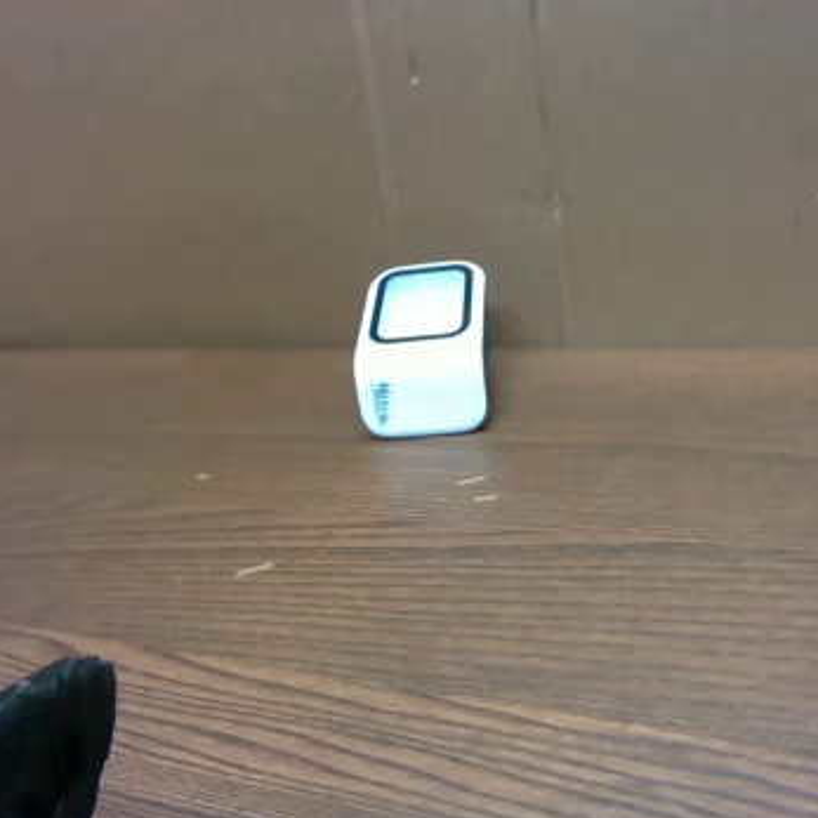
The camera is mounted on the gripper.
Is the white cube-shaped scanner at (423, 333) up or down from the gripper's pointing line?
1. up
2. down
2

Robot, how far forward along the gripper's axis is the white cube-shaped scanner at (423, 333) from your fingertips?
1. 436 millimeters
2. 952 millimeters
1

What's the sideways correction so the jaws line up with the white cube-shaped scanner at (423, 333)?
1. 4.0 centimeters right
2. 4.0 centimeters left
2

